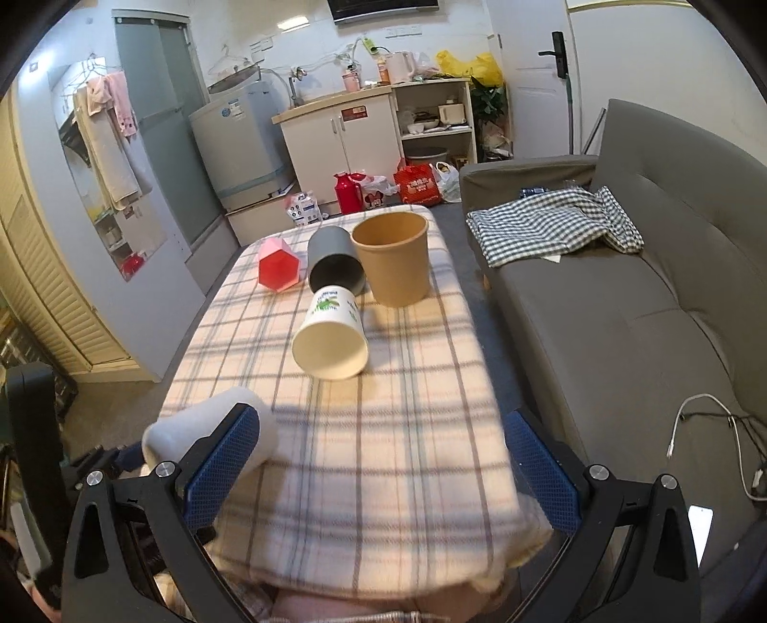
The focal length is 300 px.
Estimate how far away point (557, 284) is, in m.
0.607
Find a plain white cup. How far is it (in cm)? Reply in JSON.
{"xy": [171, 435], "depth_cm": 14.9}
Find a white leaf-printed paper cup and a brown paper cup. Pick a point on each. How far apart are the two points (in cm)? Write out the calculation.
White leaf-printed paper cup: at (329, 344), depth ≈ 27.0 cm
Brown paper cup: at (392, 249), depth ≈ 29.0 cm
Offset in the image plane ≈ 11.1 cm
Depth offset = 29.0 - 27.0 = 2.0 cm
Distance = √(offset in the image plane² + depth offset²) = √(11.1² + 2.0²) = 11.3 cm
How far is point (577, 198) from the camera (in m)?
0.724
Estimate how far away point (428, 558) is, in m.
0.157
